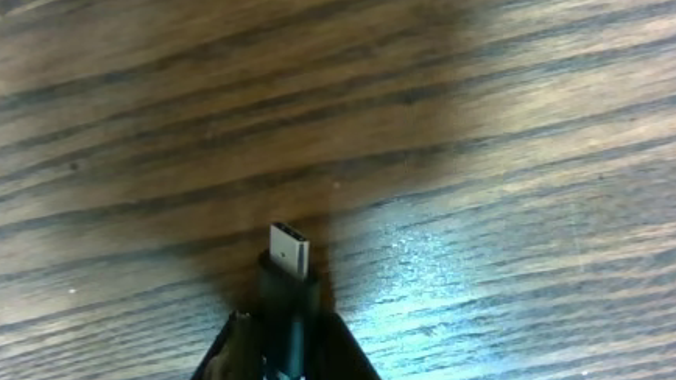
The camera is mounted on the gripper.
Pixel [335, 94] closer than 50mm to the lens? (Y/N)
N
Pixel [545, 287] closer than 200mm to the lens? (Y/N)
Y
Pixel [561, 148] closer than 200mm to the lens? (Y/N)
Y
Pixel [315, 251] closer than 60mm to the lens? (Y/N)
N
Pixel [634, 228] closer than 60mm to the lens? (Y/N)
N
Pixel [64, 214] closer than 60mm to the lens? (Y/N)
N
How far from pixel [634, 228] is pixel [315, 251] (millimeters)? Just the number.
57
